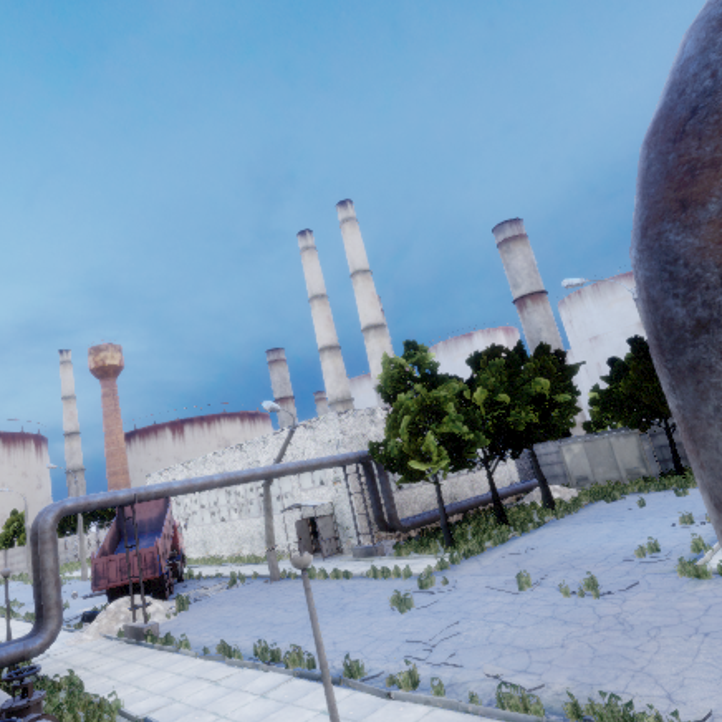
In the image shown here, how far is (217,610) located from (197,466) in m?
21.3

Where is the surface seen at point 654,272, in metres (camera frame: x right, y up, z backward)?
(0.68, 0.21, -1.32)

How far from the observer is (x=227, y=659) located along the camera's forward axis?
14188 millimetres

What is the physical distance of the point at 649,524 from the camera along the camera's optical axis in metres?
23.0

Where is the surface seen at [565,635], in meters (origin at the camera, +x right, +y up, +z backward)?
(4.37, -5.99, -12.26)

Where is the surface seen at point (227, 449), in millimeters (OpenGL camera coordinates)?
(-10116, -6598, -38672)

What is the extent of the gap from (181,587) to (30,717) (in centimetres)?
2297

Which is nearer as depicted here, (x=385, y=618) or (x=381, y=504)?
(x=385, y=618)

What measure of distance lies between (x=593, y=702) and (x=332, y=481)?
23502mm

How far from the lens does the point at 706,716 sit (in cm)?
802

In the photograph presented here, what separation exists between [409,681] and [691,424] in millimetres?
11225

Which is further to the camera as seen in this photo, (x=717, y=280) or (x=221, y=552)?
(x=221, y=552)

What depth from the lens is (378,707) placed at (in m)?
10.1

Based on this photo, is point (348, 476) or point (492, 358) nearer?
point (348, 476)

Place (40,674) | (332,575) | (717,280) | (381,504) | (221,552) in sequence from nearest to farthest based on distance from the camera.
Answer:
1. (717,280)
2. (40,674)
3. (332,575)
4. (381,504)
5. (221,552)

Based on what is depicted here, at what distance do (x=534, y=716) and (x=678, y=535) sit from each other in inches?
556

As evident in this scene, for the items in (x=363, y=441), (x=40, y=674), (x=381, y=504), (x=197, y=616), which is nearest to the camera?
(x=40, y=674)

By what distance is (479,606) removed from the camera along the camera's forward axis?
51.0ft

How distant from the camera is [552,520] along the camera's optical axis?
28.7 m

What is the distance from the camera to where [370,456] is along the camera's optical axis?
2887cm

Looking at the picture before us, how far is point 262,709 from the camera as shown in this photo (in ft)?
35.7

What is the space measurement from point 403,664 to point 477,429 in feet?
52.3

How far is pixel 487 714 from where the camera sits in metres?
9.08
